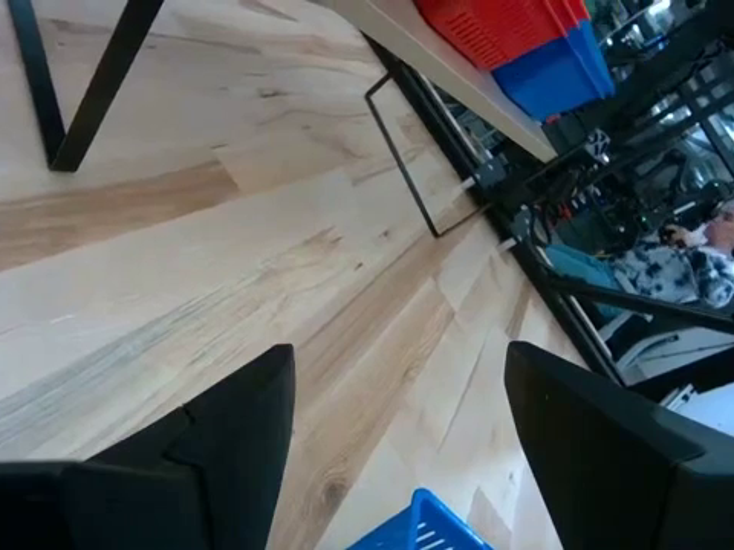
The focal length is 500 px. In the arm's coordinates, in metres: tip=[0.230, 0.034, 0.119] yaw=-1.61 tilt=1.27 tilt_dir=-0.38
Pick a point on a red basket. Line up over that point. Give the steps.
Red basket: at (494, 29)
Where the gripper would land: (100, 514)
Gap right in the image: about 0.073 m
Gap up in the image: about 0.277 m
Image right, in the arm's axes = (cos(yaw), sin(yaw)) = (cos(-1.61), sin(-1.61)) = (-0.039, -0.999)
Image up, in the arm's axes = (-sin(yaw), cos(yaw)) = (0.999, -0.039)
Move = gap right * image right + gap up * image up = 0.073 * (-0.039, -0.999) + 0.277 * (0.999, -0.039) = (0.274, -0.084) m
New position = tip + move = (0.230, 0.034) + (0.274, -0.084) = (0.504, -0.050) m
Distance to move = sqrt(0.274^2 + (-0.084)^2) = 0.287 m
Lined up before the move (within 0.02 m)? 0.287 >= 0.02, so no
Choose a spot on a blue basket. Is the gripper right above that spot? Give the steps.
Blue basket: at (555, 78)
Where the gripper would land: (100, 514)
Gap right in the image: about 0.169 m
Gap up in the image: about 0.342 m
Image right, in the arm's axes = (cos(yaw), sin(yaw)) = (cos(-1.61), sin(-1.61)) = (-0.039, -0.999)
Image up, in the arm's axes = (-sin(yaw), cos(yaw)) = (0.999, -0.039)
Move = gap right * image right + gap up * image up = 0.169 * (-0.039, -0.999) + 0.342 * (0.999, -0.039) = (0.335, -0.182) m
New position = tip + move = (0.230, 0.034) + (0.335, -0.182) = (0.565, -0.148) m
Distance to move = sqrt(0.335^2 + (-0.182)^2) = 0.381 m
Lined up (within 0.02 m)? 0.381 >= 0.02, so no
